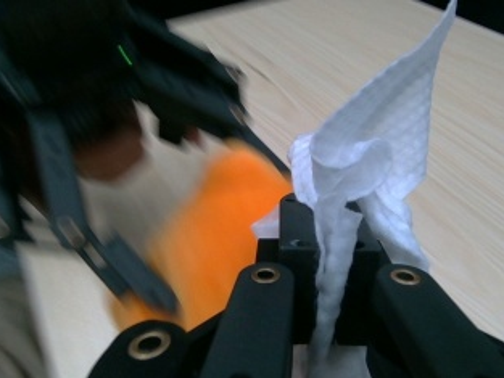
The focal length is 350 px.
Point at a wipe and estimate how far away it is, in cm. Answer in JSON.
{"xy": [359, 160], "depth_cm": 9.4}
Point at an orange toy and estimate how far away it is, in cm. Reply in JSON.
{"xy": [203, 246], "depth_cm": 11.6}
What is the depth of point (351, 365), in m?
0.081
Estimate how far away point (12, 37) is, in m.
0.115
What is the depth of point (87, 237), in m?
0.117
